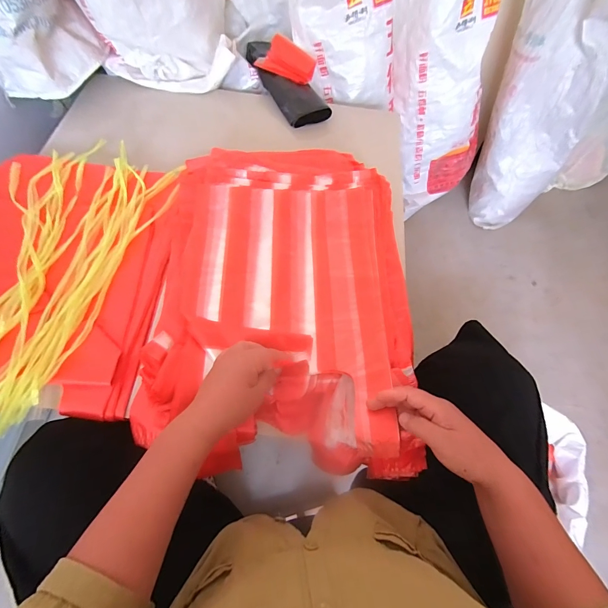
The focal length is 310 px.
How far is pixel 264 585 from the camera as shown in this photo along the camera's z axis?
0.908 ft

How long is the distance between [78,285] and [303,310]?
1.232ft

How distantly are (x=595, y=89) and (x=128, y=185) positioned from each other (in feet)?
3.887

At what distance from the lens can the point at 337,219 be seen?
544 millimetres

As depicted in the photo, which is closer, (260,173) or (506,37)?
(260,173)

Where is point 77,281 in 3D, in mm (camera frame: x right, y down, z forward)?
(-378, -38, 514)

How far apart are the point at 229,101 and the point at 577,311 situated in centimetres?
126.5

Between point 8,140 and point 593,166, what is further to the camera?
point 593,166

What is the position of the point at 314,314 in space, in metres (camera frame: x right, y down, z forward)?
(0.017, 0.016, 0.494)

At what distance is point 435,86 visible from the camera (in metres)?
0.852

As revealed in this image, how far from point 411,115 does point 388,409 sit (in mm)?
929

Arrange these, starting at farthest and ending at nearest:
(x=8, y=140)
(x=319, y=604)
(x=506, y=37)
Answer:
(x=506, y=37) > (x=8, y=140) > (x=319, y=604)

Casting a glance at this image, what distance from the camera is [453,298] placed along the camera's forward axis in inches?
43.88

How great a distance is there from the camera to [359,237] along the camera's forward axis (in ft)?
1.747

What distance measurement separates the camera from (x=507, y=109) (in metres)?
0.937

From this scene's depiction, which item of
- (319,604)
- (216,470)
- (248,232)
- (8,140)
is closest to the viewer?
(319,604)

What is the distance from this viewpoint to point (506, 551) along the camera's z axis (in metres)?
0.322

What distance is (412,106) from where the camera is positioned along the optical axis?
3.029 ft

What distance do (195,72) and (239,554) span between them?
3.294 ft

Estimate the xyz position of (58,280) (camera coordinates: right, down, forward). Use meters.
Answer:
(-0.411, -0.040, 0.515)

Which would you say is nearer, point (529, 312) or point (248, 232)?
point (248, 232)

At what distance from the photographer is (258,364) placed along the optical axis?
0.386 meters

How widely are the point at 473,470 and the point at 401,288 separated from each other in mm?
301
